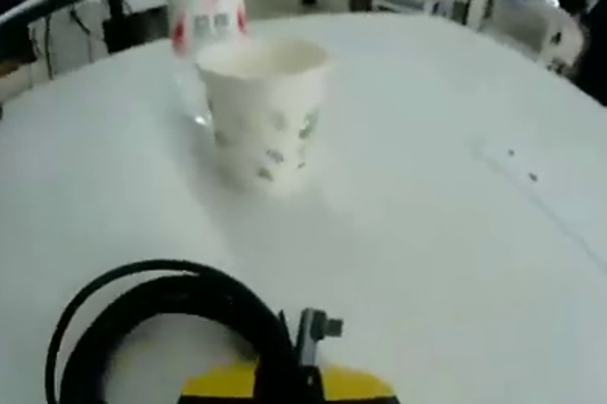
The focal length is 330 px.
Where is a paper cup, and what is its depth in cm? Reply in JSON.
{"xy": [266, 83], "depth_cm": 14.2}
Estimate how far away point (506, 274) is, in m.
0.159
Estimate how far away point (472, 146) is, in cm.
24.8
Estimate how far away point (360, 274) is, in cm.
16.1
